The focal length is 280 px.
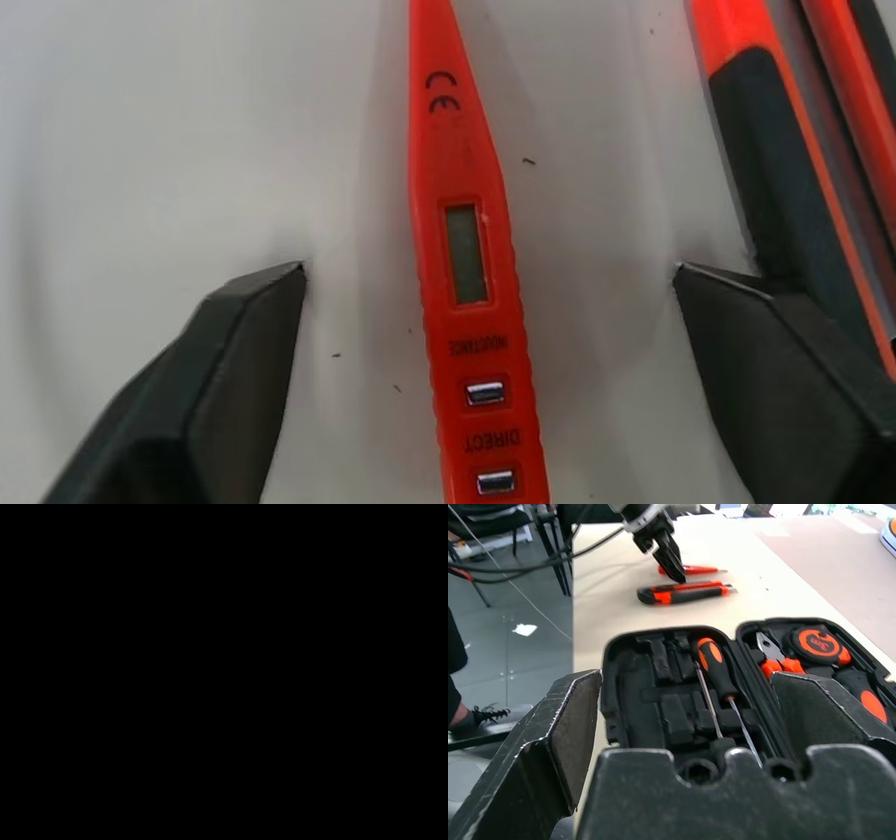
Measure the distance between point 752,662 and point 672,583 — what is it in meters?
0.23

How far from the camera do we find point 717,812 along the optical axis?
0.04m

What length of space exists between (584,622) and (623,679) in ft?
0.46

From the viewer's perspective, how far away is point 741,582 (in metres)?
0.47

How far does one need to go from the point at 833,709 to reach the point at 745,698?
7.97 inches

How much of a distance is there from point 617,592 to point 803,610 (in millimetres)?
292

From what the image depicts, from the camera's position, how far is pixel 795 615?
1.369ft

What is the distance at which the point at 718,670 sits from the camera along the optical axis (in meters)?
0.28

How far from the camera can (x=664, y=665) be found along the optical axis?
293 millimetres

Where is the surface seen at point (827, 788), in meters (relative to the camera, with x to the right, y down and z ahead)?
(0.027, 0.020, 0.047)

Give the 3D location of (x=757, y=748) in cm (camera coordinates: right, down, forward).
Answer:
(7.7, 6.8, 24.4)

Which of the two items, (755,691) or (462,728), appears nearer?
(755,691)

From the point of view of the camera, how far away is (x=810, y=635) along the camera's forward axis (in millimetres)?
319

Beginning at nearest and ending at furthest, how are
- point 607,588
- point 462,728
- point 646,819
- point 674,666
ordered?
1. point 646,819
2. point 674,666
3. point 607,588
4. point 462,728

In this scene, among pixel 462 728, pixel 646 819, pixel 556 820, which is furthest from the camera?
pixel 462 728

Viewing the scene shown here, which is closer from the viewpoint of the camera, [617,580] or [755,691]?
[755,691]

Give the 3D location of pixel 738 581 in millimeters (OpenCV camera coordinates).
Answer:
(120, -153, 476)

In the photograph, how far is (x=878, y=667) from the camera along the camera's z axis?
11.30 inches

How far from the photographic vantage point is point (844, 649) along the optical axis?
0.30 meters

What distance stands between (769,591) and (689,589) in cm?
14.3

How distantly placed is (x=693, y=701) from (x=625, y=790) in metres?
0.22

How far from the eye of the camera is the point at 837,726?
65mm

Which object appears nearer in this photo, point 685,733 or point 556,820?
point 556,820
